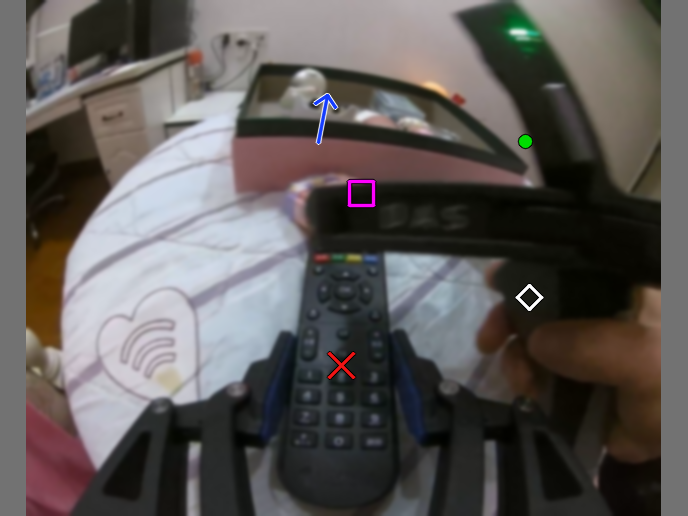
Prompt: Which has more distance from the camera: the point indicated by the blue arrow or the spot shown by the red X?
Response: the point indicated by the blue arrow

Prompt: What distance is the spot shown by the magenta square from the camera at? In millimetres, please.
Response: about 74 mm

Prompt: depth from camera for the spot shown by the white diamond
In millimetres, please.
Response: about 71 mm

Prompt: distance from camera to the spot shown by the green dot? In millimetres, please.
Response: about 1391 mm

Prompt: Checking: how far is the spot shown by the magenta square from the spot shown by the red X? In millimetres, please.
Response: about 63 mm

